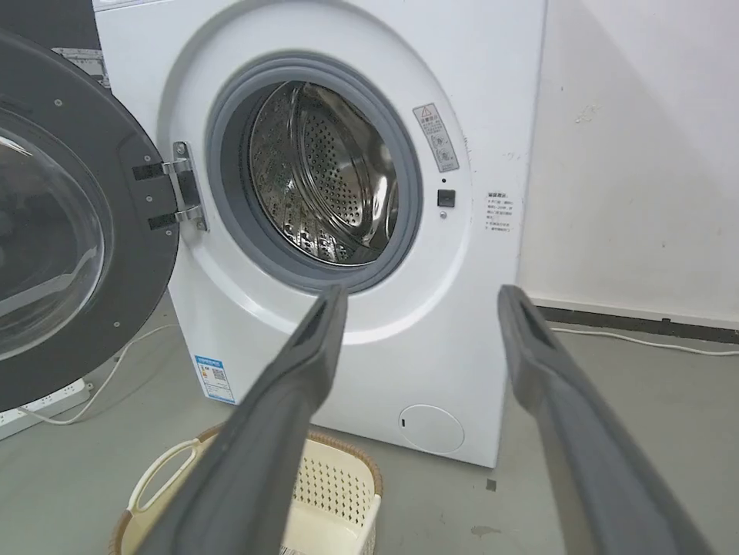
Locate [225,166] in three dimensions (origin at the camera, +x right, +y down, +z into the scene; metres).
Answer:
(-0.218, -0.170, 0.597)

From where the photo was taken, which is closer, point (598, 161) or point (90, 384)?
point (598, 161)

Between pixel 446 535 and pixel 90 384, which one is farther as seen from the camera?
pixel 90 384

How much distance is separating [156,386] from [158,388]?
11mm

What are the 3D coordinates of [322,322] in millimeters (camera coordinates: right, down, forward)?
(-11, 11, 96)

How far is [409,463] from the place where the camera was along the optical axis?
67.8 cm

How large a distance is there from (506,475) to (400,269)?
0.418 m

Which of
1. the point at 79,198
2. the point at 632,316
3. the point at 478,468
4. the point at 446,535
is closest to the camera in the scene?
the point at 79,198

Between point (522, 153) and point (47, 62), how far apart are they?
1.811ft

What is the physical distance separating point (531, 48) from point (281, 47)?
300 mm

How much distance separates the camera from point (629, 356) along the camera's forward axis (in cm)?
86.1

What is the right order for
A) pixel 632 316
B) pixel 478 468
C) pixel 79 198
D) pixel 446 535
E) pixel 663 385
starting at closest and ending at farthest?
pixel 79 198 → pixel 446 535 → pixel 478 468 → pixel 663 385 → pixel 632 316

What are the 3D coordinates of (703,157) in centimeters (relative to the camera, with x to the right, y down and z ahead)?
(72.0, -26.0, 72.2)

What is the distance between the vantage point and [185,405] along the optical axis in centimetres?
87.5

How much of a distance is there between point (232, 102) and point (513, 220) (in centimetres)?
40.8

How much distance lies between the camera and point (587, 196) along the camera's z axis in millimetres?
849

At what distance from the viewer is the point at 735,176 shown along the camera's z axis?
71.1 centimetres

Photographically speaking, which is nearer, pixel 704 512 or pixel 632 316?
pixel 704 512

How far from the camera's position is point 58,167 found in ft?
1.509

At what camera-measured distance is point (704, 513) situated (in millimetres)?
519

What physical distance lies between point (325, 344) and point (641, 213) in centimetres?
98.8

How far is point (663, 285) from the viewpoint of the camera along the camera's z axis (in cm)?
86.2

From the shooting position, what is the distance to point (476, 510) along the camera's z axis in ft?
1.922
